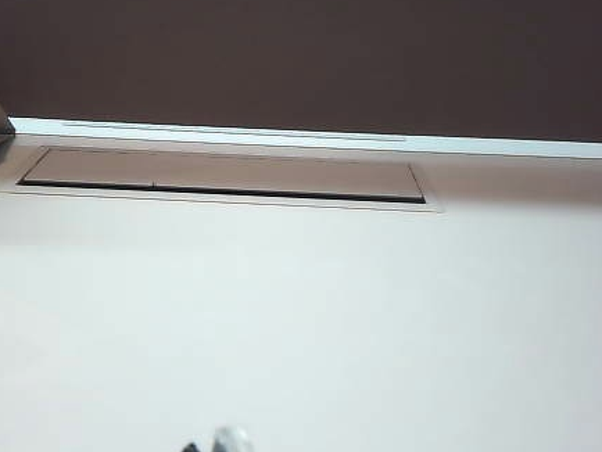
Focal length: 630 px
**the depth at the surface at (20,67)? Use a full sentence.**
The estimated depth of the surface at (20,67) from the camera is 637 millimeters.

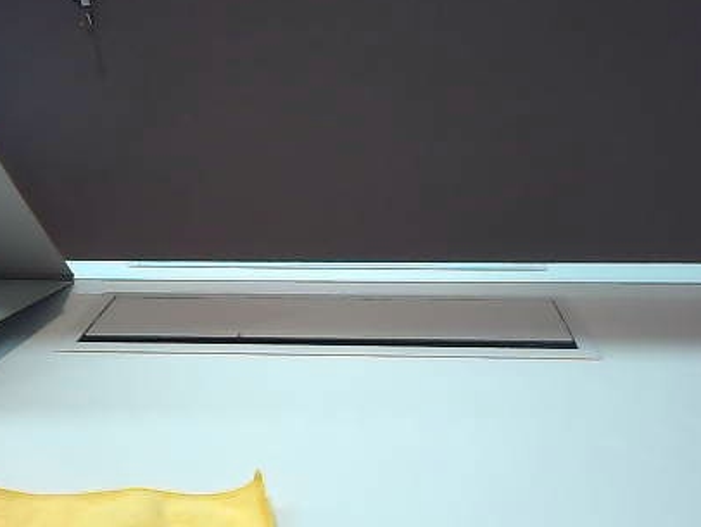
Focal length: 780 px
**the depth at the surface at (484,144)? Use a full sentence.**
The estimated depth of the surface at (484,144) from the camera is 659 millimeters.

